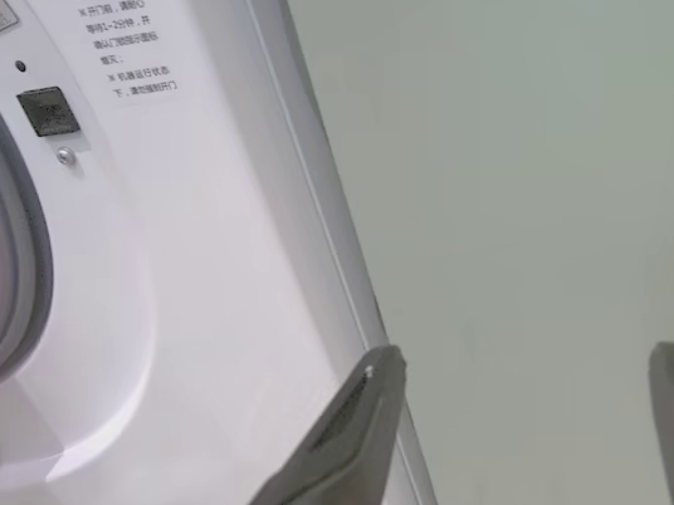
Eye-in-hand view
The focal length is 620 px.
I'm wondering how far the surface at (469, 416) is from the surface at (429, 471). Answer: 6.6 cm
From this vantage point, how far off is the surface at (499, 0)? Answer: 27.3 cm
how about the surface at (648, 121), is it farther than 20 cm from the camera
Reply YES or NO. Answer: YES
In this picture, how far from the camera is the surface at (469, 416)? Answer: 40.3 cm
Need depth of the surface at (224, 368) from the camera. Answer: 40.7 cm
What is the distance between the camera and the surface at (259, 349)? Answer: 39.2 cm
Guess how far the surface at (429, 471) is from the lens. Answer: 44.0 cm
